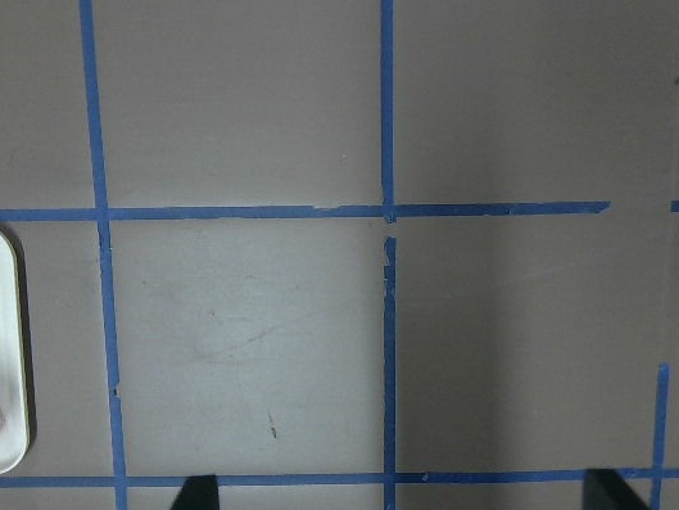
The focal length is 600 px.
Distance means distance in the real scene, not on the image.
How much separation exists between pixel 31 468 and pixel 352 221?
14.24 inches

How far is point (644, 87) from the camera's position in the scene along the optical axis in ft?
1.595

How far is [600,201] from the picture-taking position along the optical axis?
49.8cm

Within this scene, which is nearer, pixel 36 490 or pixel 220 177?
pixel 220 177

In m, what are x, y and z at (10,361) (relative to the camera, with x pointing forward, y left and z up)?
(0.515, 0.283, -0.092)

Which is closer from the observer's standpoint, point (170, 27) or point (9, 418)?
point (170, 27)

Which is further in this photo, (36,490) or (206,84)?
(36,490)

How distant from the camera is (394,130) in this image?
492mm

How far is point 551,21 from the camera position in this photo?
48.0 cm

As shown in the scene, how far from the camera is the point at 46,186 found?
50.1 centimetres

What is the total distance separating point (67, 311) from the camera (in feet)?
1.686

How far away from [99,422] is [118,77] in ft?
0.968

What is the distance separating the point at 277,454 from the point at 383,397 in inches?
4.22

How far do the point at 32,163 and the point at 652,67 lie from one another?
51.5cm

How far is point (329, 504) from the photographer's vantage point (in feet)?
1.751

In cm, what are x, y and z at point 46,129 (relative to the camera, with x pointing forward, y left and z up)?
(49.5, 23.9, 10.3)

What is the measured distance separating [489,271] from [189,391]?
11.06 inches

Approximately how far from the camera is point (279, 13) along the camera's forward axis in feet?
1.580

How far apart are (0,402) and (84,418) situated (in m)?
0.072

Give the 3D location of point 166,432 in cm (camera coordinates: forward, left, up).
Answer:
(52.7, 15.3, -15.7)

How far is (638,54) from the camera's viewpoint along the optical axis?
19.02 inches
